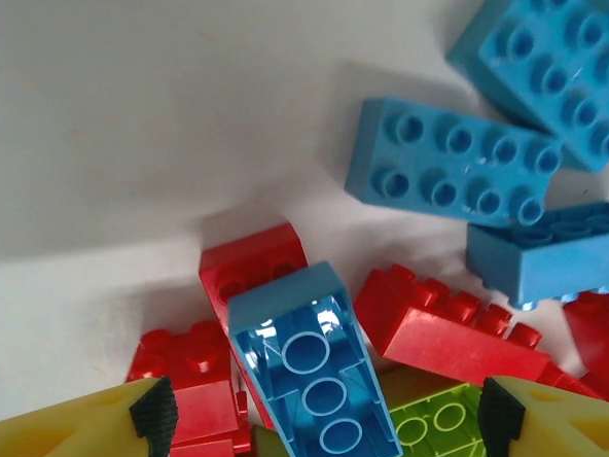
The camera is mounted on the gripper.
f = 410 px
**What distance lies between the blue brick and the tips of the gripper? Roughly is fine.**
About 1 in from the blue brick.

